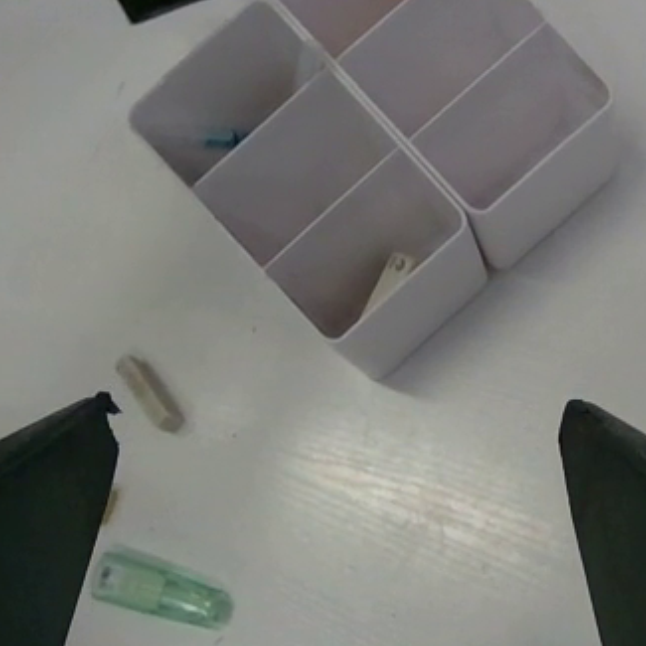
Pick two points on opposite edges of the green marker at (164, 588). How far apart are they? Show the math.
Real span ≈ 2.7 cm
Edges: (157, 614), (171, 565)
Apparent span = √((171 - 157)² + (614 - 565)²) = 51 px
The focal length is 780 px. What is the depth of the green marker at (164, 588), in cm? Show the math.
Depth = focal length × real span / apparent span = 780 × 2.7 / 51 = 41.3 cm
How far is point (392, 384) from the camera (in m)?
0.441
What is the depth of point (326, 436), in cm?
44.3
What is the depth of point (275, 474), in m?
0.444
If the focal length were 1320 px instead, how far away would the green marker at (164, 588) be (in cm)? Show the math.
Depth = focal length × real span / apparent span = 1320 × 2.7 / 51 = 69.9 cm
